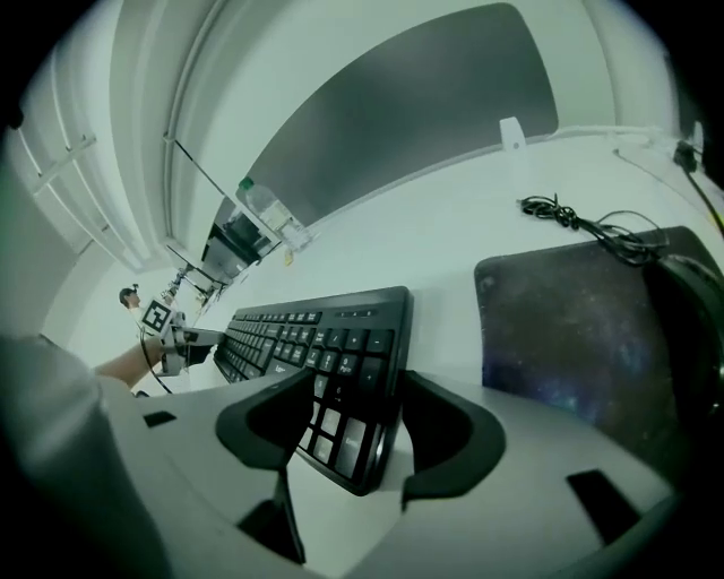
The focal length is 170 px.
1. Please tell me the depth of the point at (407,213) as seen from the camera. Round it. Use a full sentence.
The photo places the point at (407,213) at a depth of 23 centimetres.
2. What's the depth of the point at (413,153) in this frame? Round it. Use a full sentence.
Measured from the camera, the point at (413,153) is 26 centimetres away.
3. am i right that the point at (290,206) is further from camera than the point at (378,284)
Yes
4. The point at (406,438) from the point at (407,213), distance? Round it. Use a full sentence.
A straight line from the point at (406,438) to the point at (407,213) would be 25 centimetres long.
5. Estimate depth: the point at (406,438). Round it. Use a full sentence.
Looking through the camera, the point at (406,438) is about 8 centimetres away.
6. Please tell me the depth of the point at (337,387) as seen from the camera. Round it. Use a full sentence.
The point at (337,387) lies at roughly 10 centimetres from the camera.
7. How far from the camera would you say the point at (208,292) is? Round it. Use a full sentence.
In camera coordinates, the point at (208,292) has a depth of 135 centimetres.
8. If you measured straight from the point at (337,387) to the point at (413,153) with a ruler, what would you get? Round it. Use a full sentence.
The estimated distance from the point at (413,153) to the point at (337,387) is 37 centimetres.
